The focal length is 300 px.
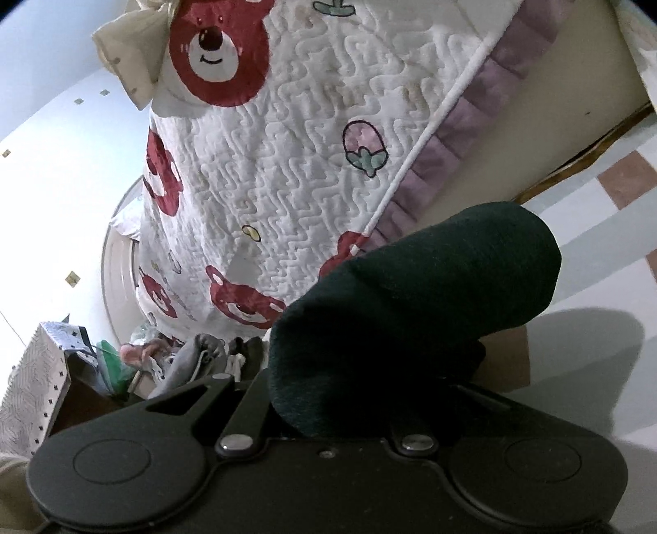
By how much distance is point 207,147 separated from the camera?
0.45 meters

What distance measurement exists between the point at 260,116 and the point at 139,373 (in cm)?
113.2

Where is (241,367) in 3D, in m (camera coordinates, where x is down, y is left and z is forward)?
(0.190, 0.205, 0.708)

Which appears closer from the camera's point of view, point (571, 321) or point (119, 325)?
point (571, 321)

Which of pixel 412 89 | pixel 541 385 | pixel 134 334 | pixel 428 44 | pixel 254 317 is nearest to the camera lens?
pixel 541 385

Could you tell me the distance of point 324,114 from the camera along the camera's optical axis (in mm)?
352

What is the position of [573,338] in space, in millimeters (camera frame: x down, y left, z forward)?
(41, -205, 192)

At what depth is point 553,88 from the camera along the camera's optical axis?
217 mm

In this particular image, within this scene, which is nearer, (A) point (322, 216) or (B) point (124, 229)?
(A) point (322, 216)

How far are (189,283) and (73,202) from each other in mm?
1450

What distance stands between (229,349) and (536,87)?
0.78m

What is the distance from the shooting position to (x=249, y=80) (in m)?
0.34

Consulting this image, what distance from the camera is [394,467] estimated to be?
51 millimetres

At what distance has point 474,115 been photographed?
274 mm

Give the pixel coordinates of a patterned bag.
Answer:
[37, 370]

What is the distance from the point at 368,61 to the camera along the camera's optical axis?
28.0cm

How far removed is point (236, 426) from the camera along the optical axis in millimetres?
63

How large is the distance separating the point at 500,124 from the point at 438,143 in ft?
0.27
